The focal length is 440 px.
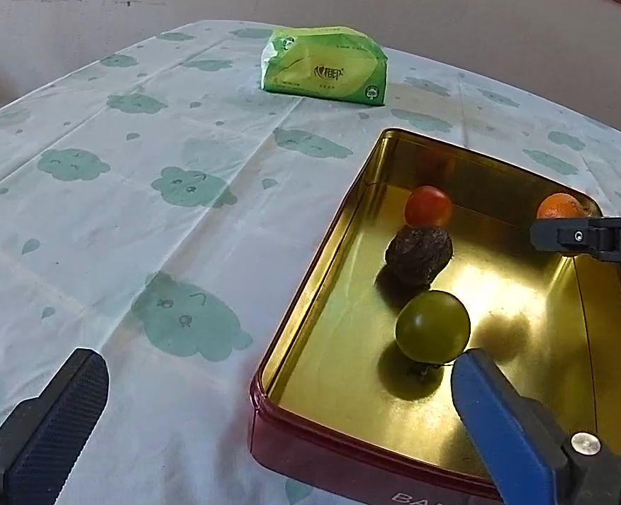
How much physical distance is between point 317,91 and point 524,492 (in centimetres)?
43.2

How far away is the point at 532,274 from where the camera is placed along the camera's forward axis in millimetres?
280

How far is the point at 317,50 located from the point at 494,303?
0.316 meters

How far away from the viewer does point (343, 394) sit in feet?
0.640

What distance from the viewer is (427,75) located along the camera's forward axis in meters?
0.580

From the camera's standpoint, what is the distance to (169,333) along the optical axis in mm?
205

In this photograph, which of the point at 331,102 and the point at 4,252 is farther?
the point at 331,102

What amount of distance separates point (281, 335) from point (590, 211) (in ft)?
0.835

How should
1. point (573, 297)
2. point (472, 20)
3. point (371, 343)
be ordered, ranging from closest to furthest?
1. point (371, 343)
2. point (573, 297)
3. point (472, 20)

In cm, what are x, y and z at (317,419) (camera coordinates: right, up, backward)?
(0.4, -7.4, -18.4)

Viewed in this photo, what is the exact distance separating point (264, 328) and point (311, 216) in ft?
0.327

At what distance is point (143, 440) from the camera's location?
0.162 metres

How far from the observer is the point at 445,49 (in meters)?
0.812

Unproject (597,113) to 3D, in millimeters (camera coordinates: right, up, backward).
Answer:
(633, 290, -766)

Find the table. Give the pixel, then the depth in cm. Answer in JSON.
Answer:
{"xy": [14, 202], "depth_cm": 25.7}

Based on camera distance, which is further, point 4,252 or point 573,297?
point 573,297

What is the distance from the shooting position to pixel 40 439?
68mm

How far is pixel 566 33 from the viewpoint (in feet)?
2.304
